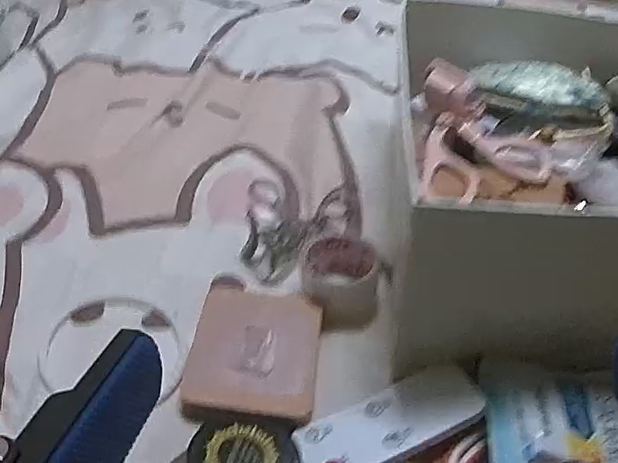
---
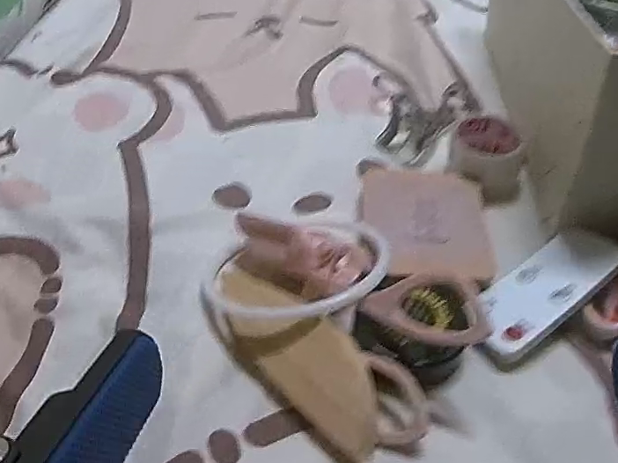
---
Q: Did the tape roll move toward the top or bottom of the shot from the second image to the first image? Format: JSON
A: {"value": "bottom"}
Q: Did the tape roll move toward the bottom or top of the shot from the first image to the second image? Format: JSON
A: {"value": "top"}
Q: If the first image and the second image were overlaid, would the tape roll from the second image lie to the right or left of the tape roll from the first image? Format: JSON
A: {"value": "right"}
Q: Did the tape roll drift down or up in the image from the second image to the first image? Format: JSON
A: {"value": "down"}
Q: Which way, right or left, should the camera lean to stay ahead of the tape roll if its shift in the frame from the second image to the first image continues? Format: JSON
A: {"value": "left"}
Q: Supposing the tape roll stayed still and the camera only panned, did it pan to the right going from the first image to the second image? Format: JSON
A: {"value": "no"}
